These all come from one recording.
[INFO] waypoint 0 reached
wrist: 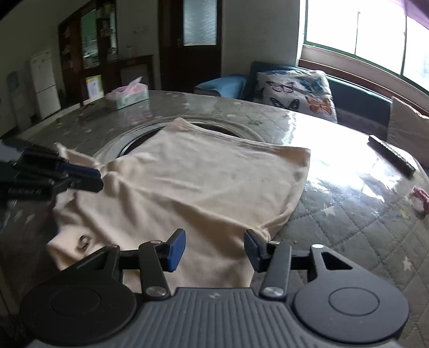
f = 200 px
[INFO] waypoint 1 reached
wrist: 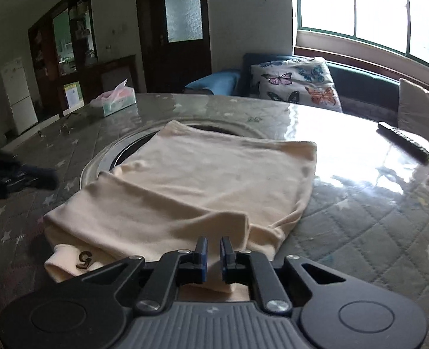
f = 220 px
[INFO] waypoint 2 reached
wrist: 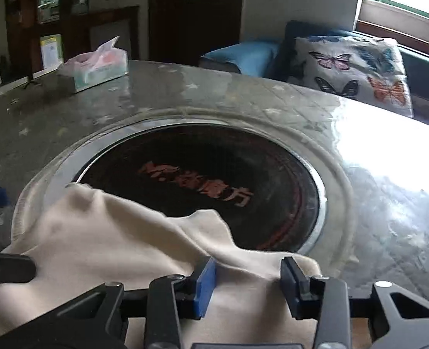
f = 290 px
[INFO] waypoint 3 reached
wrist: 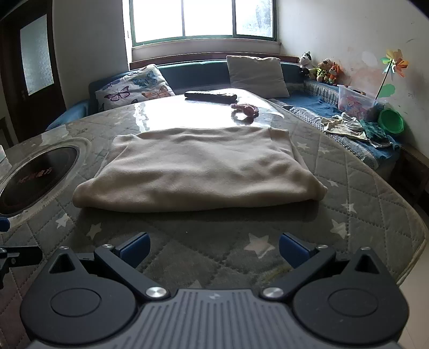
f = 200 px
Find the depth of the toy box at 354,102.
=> I'd say 1.21m.
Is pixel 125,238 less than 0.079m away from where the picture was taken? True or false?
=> false
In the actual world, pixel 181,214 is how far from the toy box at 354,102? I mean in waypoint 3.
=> Approximately 1.70m.
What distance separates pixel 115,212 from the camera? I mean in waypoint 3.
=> Somewhere near 0.20m.
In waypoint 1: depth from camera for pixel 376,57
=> The camera is 1.63m from pixel 376,57.
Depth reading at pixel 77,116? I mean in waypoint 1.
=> Around 0.60m.
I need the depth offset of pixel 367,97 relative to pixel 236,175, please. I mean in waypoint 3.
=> I'd say 0.89m.
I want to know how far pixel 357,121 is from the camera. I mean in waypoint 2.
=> Its depth is about 0.38m.
